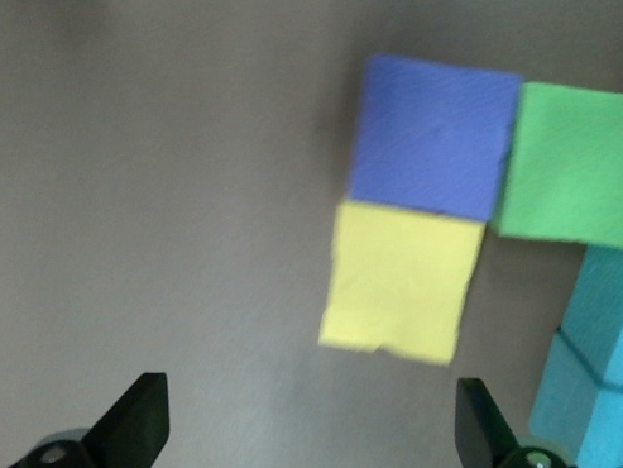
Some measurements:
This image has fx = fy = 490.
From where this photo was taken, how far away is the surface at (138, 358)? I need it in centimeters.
Around 30.0 cm.
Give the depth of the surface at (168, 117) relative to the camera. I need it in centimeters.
The depth is 26.4 cm.
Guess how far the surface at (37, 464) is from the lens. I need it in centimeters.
Close to 10.7 cm.
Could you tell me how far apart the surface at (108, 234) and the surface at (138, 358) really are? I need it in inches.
Around 3.0 in, point to point.
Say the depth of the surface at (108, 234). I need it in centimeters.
It's about 28.5 cm away.
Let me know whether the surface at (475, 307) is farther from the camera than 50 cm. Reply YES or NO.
NO
